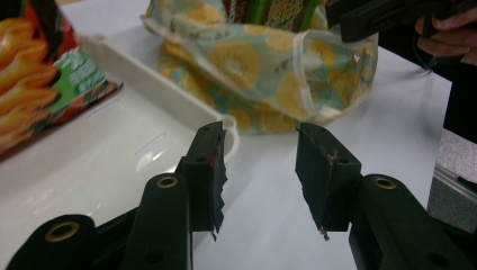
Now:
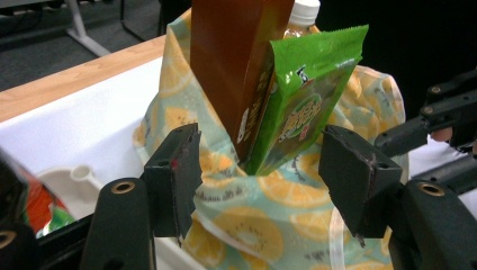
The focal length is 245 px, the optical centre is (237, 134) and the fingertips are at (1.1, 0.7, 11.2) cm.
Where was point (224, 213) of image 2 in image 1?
[214, 46]
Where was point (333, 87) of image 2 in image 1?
out of view
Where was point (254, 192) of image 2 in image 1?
[239, 34]
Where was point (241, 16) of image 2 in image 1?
out of view
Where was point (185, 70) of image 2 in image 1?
out of view
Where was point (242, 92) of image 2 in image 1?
out of view
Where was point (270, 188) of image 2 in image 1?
[251, 30]
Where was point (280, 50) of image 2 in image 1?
out of view
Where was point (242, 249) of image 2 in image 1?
[228, 84]
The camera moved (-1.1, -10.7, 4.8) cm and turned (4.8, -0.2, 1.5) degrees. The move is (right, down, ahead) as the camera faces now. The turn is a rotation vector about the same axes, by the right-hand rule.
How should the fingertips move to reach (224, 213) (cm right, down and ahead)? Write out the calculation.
Same point in image 1: (214, 46)
Lens distortion: small
With the camera's turn undone = (214, 46) rotated by (-4.8, 0.2, -1.5) degrees = (213, 69)
Disparity in y = 69 - 213 = -144 px
Pixels from centre = 69 - 134 = -65 px
Depth = (focal length * move down - pixels from centre * move ahead) / disparity = (245 * (-10.7) - (-65) * 4.8) / (-144) = (-2621.5 - (-312)) / (-144) = -2309.5 / (-144) = 16.0 cm
Right of the camera = (x - centre x) * depth / focal length = (224 - 237) * 16.0 / 245 = -0.8 cm
Down from the camera = (y - centre y) * depth / focal length = (213 - 134) * 16.0 / 245 = 5.2 cm
Offset = (right, down, depth) - fingertips = (-0.8, 5.2, 16.0) - (1.1, 0.7, 11.2) = (-1.9, 4.5, 4.8) cm
Between the fingers? no
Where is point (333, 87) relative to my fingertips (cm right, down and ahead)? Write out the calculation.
Same point in image 1: out of view, so can't triangulate
Depth by eye ~ 24.2 cm
Right of the camera = (x - centre x) * depth / focal length = (333 - 237) * 24.2 / 245 = 9.5 cm
Down from the camera = (y - centre y) * depth / focal length = (87 - 134) * 24.2 / 245 = -4.6 cm
Offset = (right, down, depth) - fingertips = (9.5, -4.6, 24.2) - (1.1, 0.7, 11.2) = (8.4, -5.3, 13.0) cm
Between the fingers? no
